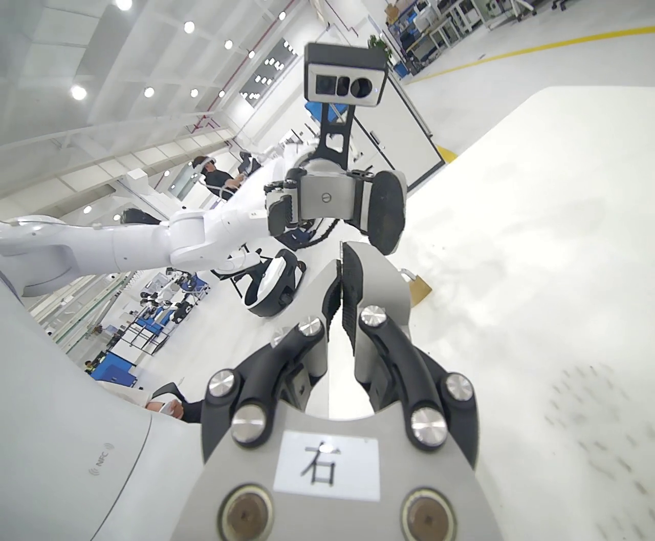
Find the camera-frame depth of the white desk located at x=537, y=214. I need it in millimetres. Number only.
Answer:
290
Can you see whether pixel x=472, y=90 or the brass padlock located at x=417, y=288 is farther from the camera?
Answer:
pixel x=472, y=90
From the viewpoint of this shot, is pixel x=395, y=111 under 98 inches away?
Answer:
yes
